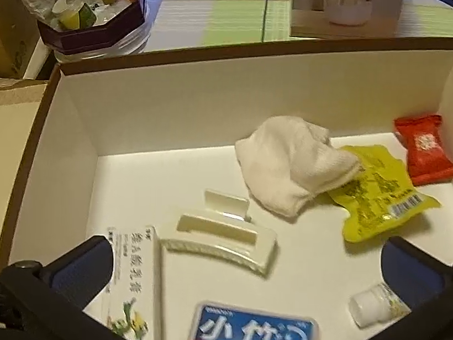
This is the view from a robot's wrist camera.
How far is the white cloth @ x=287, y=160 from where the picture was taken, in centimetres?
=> About 31.0 cm.
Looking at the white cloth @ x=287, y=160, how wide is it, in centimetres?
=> About 7.6 cm.
